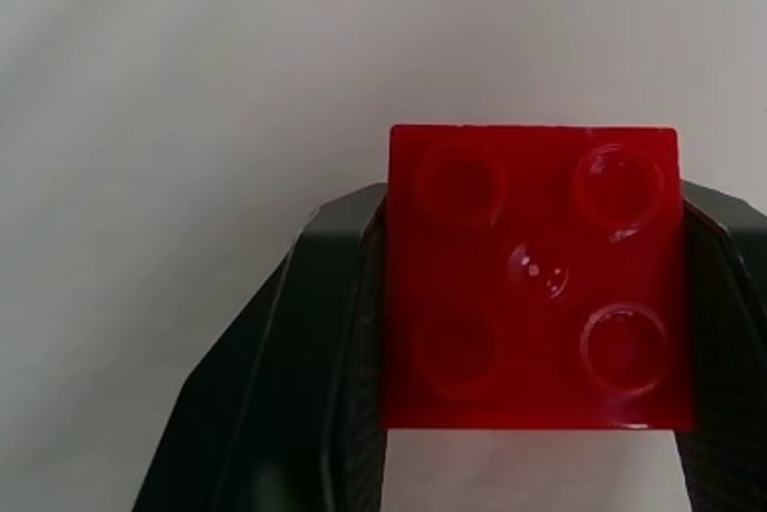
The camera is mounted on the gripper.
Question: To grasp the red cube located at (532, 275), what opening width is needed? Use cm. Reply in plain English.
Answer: The estimated width of the red cube located at (532, 275) is 3.1 cm.

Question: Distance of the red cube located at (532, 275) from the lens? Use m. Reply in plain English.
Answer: Looking through the camera, the red cube located at (532, 275) is about 0.079 m away.

